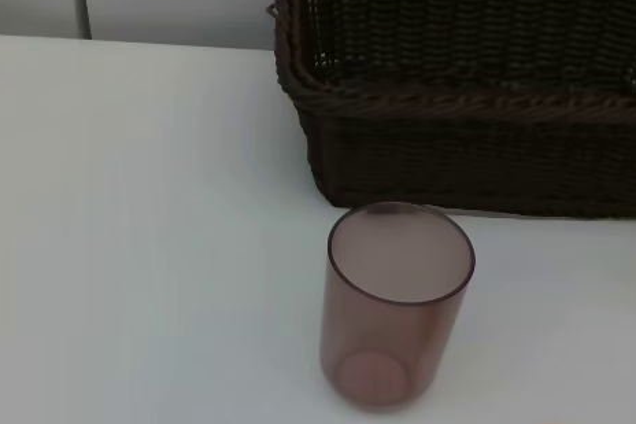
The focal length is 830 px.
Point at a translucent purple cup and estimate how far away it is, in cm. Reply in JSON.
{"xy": [399, 272], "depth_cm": 44.0}
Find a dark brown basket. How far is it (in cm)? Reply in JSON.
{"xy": [533, 100], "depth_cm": 47.0}
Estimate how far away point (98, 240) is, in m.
0.534
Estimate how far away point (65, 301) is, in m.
0.500
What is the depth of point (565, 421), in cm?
46.0
